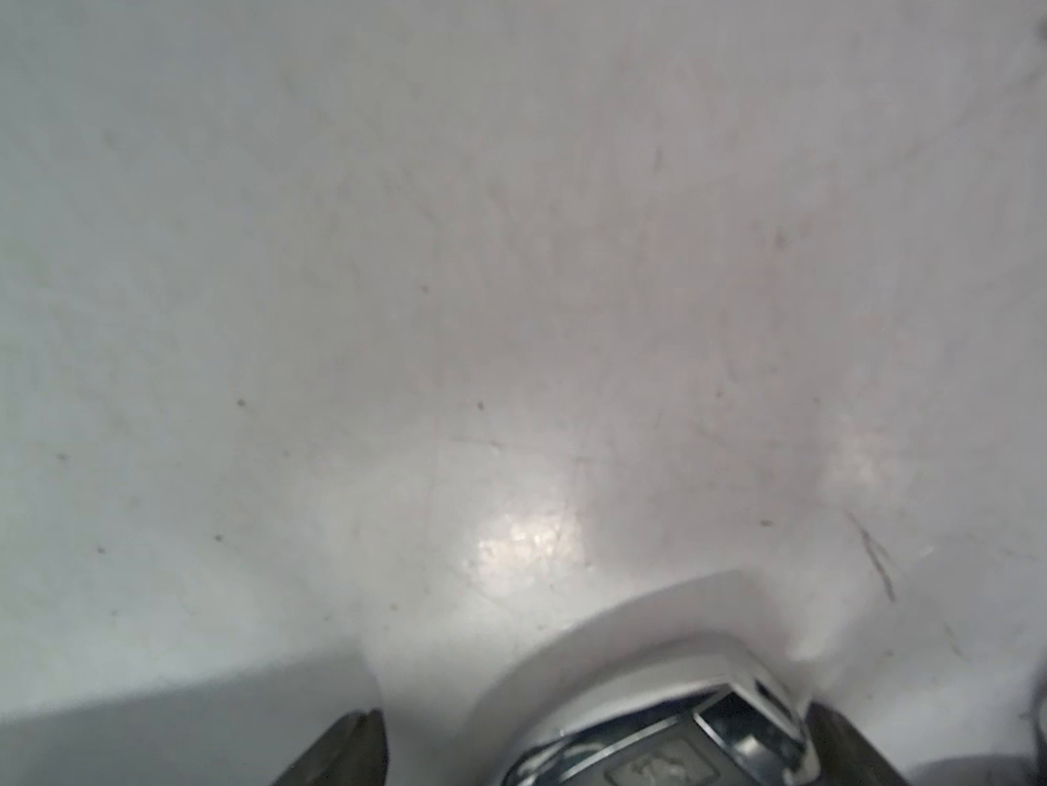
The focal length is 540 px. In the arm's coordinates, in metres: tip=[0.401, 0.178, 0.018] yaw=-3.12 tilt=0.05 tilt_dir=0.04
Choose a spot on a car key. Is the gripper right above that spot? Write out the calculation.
Car key: at (640, 778)
Spot straight below the gripper: (597, 741)
Error right in the picture ≈ 0.007 m
Error up in the picture ≈ 0.007 m, ignoring height (the point only appears below the landing spot because of the viewpoint)
Picture right, in the arm's axes = (cos(yaw), sin(yaw)) = (cos(-3.12), sin(-3.12)) = (-1.000, -0.022)
Picture up, in the arm's axes = (-sin(yaw), cos(yaw)) = (0.022, -1.000)
Move = error right × picture right + error up × picture up = 0.007 × (-1.000, -0.022) + 0.007 × (0.022, -1.000) = (-0.007, -0.007) m
Target = tip + move = (0.401, 0.178) + (-0.007, -0.007) = (0.394, 0.171) m
Length of the move = √((-0.007)² + (-0.007)²) = 0.010 m
Lined up (within 0.02 m)? 0.010 < 0.02, so yes
